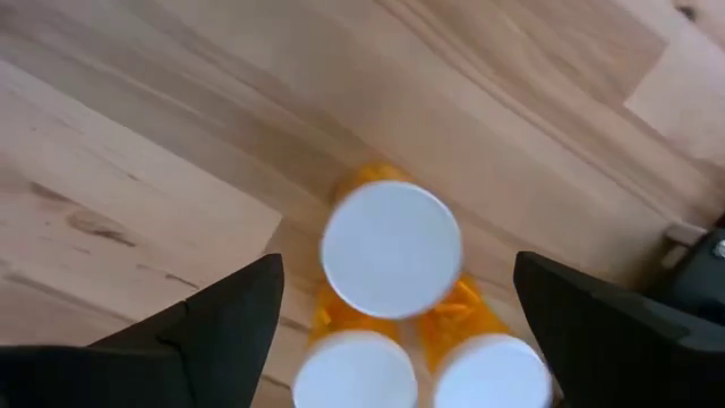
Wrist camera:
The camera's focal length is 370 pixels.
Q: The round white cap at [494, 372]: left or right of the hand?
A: Right, that's it.
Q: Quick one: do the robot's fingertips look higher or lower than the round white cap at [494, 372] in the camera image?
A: In the camera image, the robot's fingertips appear higher than the round white cap at [494, 372].
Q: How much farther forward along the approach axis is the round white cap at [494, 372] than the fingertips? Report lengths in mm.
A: 9 mm along the approach axis.
